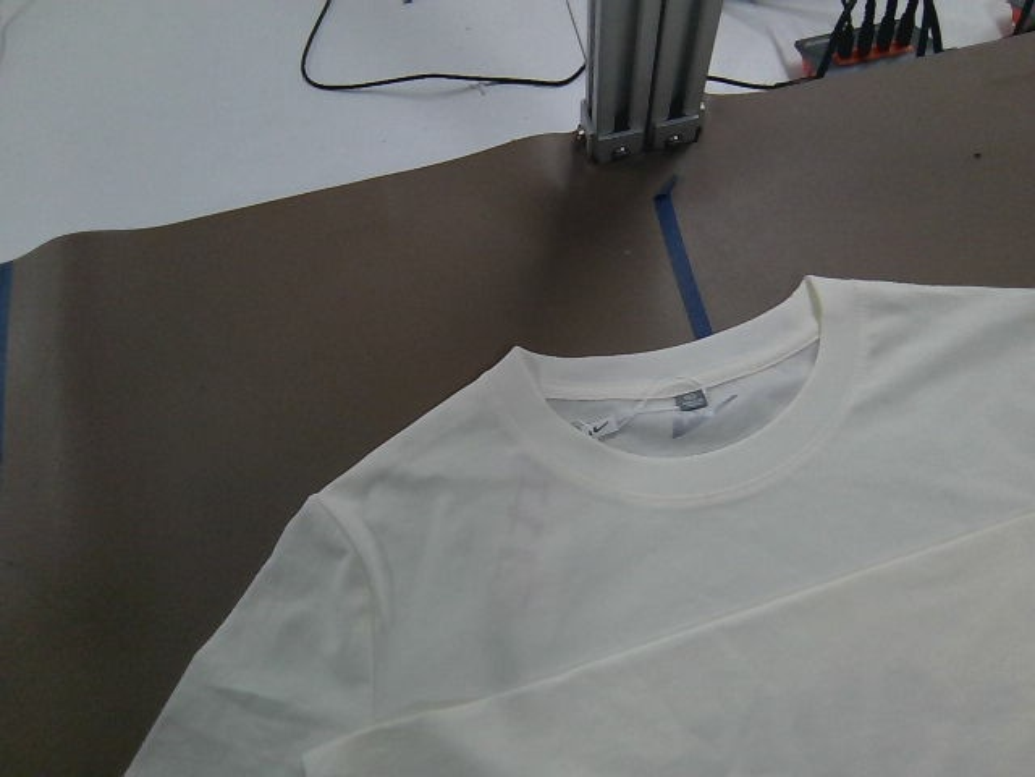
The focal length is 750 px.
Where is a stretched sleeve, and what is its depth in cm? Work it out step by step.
Position in the image: (278, 683)
Edges: (216, 631), (353, 729)
Apparent size = sqrt((353 - 216)**2 + (729 - 631)**2) = 168 px
Real size ~ 8.4 cm
Distance from the camera = focal length * real size / apparent size = 750 * 8.4 / 168 = 37.5 cm
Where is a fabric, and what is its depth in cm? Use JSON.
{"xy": [735, 551], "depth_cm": 36.4}
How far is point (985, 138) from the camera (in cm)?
44.0
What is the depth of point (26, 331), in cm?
44.3
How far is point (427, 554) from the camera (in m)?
0.375
